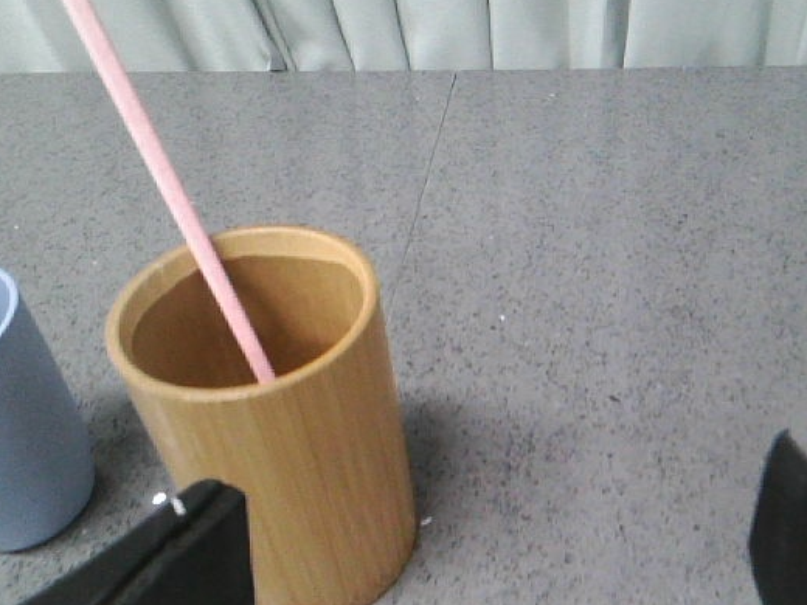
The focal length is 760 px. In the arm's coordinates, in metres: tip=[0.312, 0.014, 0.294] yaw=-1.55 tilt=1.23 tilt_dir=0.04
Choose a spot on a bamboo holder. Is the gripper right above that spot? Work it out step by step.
Bamboo holder: pixel (311, 445)
Where the gripper would land: below the picture
Offset right in the picture ≈ -0.059 m
Offset up in the picture ≈ 0.082 m
Picture right, in the arm's axes = (cos(yaw), sin(yaw)) = (cos(-1.55), sin(-1.55)) = (0.021, -1.000)
Picture up, in the arm's axes = (-sin(yaw), cos(yaw)) = (1.000, 0.021)
Move = offset right × picture right + offset up × picture up = -0.059 × (0.021, -1.000) + 0.082 × (1.000, 0.021) = (0.081, 0.061) m
Target = tip + move = (0.312, 0.014) + (0.081, 0.061) = (0.393, 0.075) m
Length of the move = √(0.081² + 0.061²) = 0.101 m
Lined up (within 0.02 m)? 0.101 ≥ 0.02, so no
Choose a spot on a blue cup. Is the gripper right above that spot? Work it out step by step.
Blue cup: pixel (42, 473)
Where the gripper would land: below the picture
Offset right in the picture ≈ -0.186 m
Offset up in the picture ≈ 0.126 m
Picture right, in the arm's axes = (cos(yaw), sin(yaw)) = (cos(-1.55), sin(-1.55)) = (0.021, -1.000)
Picture up, in the arm's axes = (-sin(yaw), cos(yaw)) = (1.000, 0.021)
Move = offset right × picture right + offset up × picture up = -0.186 × (0.021, -1.000) + 0.126 × (1.000, 0.021) = (0.122, 0.189) m
Target = tip + move = (0.312, 0.014) + (0.122, 0.189) = (0.434, 0.203) m
Length of the move = √(0.122² + 0.189²) = 0.225 m
Lined up (within 0.02 m)? 0.225 ≥ 0.02, so no
